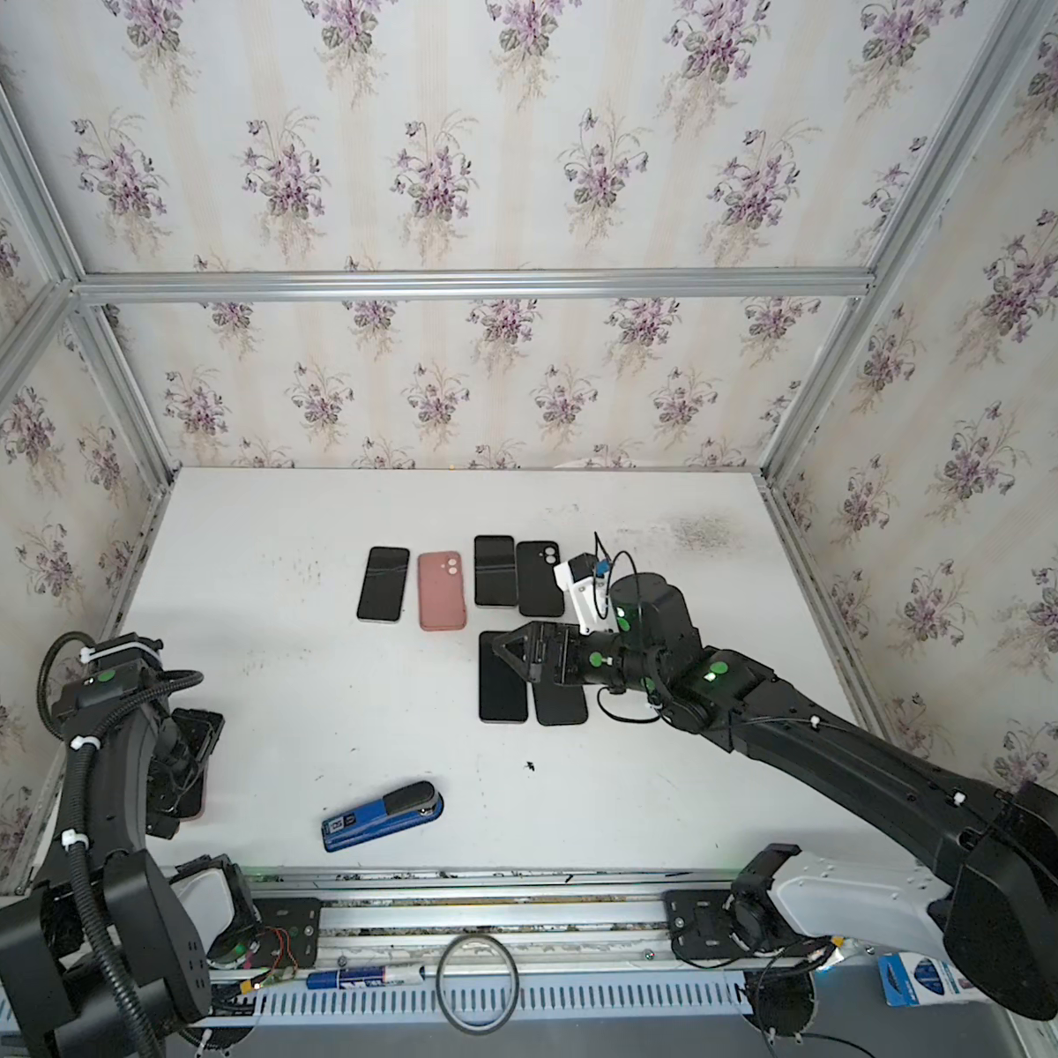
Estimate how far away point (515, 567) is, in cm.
108.7
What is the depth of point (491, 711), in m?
0.917
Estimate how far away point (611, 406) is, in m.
1.203
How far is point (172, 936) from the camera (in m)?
0.405
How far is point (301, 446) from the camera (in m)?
1.235
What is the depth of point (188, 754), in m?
0.706
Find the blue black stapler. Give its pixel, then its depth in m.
(419, 800), 0.792 m
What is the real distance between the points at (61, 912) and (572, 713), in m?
0.664
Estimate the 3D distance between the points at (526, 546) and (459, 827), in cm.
50.2
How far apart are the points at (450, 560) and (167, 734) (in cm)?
56.0
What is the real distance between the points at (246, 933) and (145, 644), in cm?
32.9
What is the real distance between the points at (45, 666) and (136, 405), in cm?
56.5
